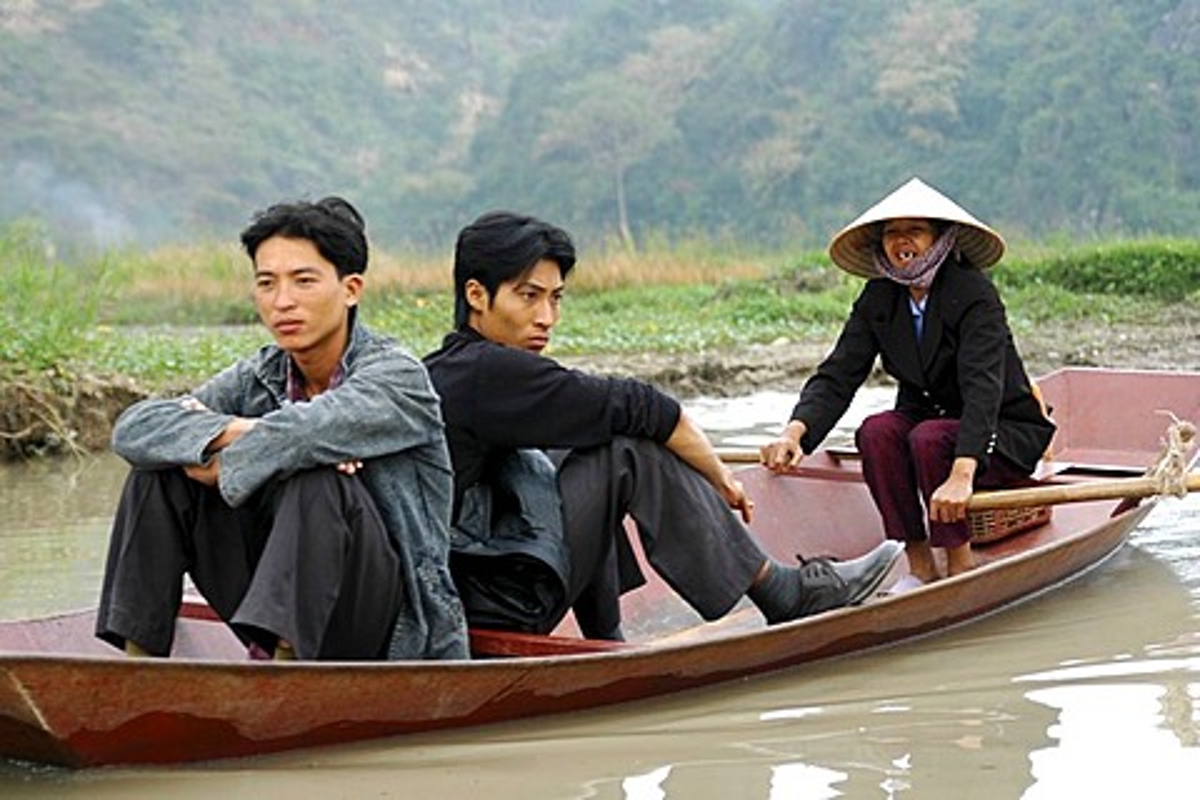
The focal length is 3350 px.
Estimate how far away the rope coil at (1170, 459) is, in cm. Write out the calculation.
Edge pixels: (1172, 412), (1158, 495)
True size: about 22.9 cm
Size in the image = sqrt((1172 - 1158)^2 + (495 - 412)^2) = 84 px
Distance from the camera = focal length * true size / size in the image = 3350 * 22.9 / 84 = 913.3 cm
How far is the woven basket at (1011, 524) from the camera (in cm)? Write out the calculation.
Edge pixels: (970, 526), (1051, 519)
True size: about 25.4 cm
Size in the image = sqrt((1051 - 970)^2 + (526 - 519)^2) = 81 px
Distance from the camera = focal length * true size / size in the image = 3350 * 25.4 / 81 = 1050.5 cm
